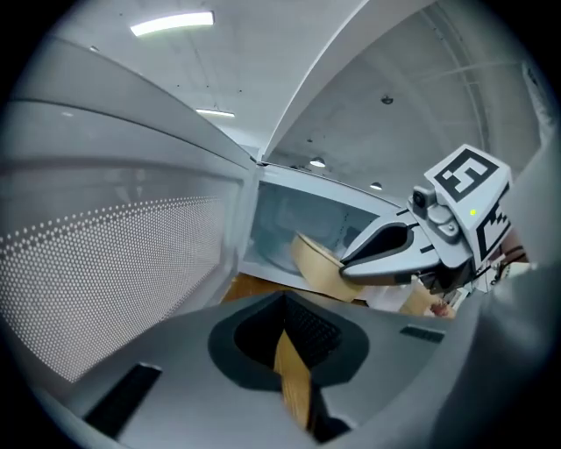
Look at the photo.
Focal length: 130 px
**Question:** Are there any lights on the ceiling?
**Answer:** Yes, several.

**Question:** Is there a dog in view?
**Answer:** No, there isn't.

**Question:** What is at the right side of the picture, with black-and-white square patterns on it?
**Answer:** It is another robotic gripper with printed markers on it.

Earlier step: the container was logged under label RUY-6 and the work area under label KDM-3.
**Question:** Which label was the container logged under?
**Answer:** RUY-6

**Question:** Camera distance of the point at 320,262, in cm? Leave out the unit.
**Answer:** 16.1

